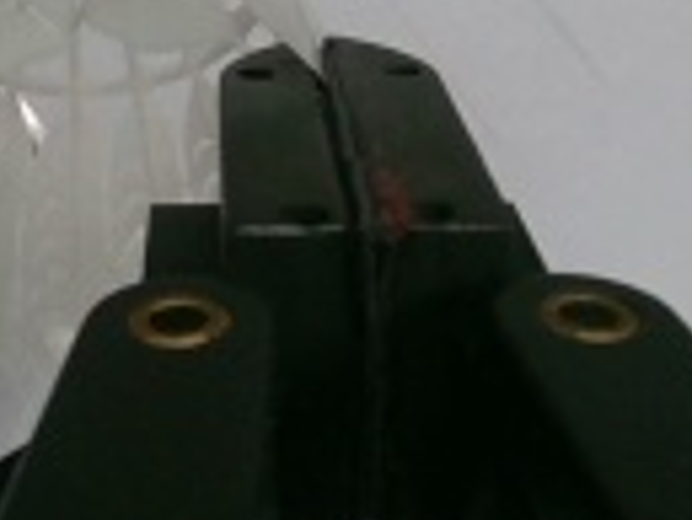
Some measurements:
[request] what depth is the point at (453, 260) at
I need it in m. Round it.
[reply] 0.09 m from the camera.
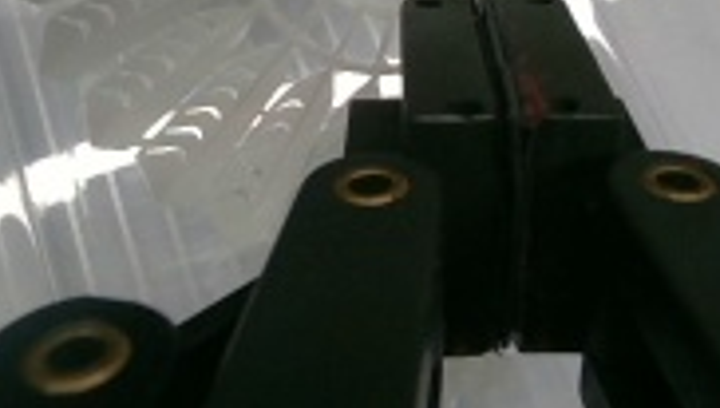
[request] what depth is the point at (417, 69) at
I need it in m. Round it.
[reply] 0.10 m from the camera.
